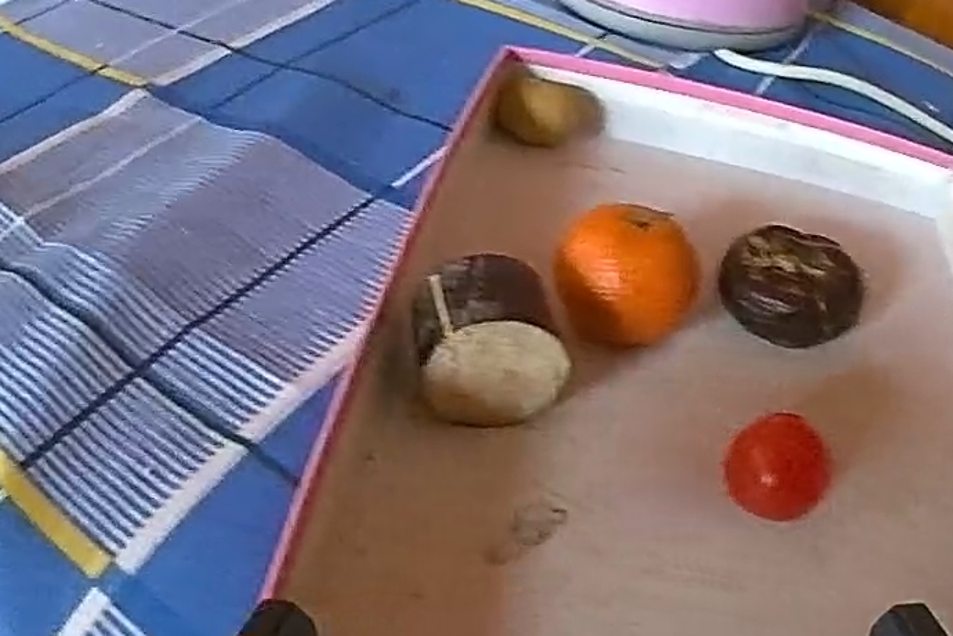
For the red tomato located at (778, 468), the stationary target, which direction must the orange located at (626, 274) be moved horizontally in the image?
right

camera fixed. does the dark round fruit located at (792, 284) move left or right to get centred horizontally?
left

In this photo, which way must the small brownish fruit located at (546, 108) travel vertically to reach the red tomato located at (778, 468): up or down?
down

Which horizontal direction in the frame leads the dark round fruit located at (792, 284) to the small brownish fruit located at (546, 108)?
left

